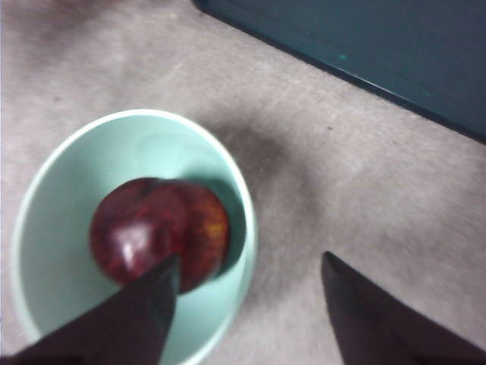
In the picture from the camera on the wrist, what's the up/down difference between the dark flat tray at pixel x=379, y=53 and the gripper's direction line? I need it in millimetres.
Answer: up by 69 millimeters
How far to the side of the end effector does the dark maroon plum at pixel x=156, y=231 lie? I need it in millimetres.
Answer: left by 39 millimeters
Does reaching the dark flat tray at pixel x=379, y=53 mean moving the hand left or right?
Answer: right
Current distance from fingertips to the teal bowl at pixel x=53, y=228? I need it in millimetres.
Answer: 112 millimeters
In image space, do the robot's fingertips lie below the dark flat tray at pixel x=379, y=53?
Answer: yes
